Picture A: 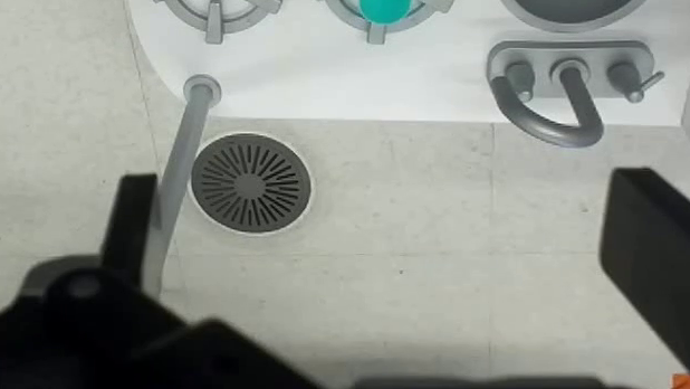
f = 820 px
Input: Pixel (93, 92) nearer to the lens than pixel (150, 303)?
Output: no
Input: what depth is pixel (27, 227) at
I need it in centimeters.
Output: 175
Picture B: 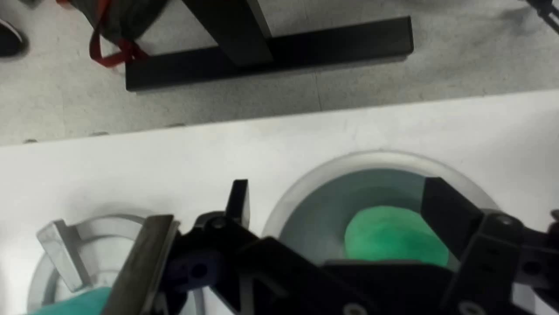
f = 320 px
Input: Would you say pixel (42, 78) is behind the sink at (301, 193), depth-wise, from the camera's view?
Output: yes
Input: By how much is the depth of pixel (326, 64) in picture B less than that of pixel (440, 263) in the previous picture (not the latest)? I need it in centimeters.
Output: 107
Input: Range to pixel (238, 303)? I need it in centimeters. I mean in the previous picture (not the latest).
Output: 184
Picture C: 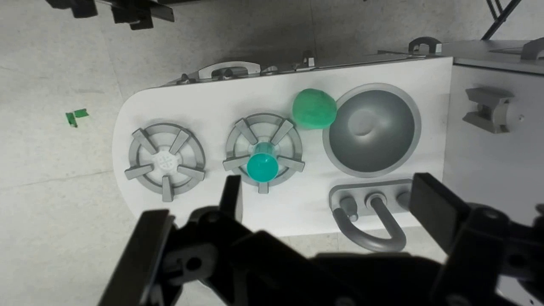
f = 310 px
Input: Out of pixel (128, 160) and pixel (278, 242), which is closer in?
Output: pixel (278, 242)
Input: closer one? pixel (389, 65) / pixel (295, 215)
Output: pixel (389, 65)
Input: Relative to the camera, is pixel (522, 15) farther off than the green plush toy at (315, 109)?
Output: yes
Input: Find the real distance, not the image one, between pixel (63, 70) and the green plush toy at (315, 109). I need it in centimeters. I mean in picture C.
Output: 93
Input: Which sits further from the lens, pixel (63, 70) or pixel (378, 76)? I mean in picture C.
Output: pixel (63, 70)
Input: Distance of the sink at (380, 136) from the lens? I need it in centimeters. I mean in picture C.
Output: 55
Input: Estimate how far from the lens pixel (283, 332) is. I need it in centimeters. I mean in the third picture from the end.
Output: 188
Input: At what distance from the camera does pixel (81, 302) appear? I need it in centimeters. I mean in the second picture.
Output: 20
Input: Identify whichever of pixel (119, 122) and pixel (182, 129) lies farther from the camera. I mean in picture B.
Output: pixel (119, 122)
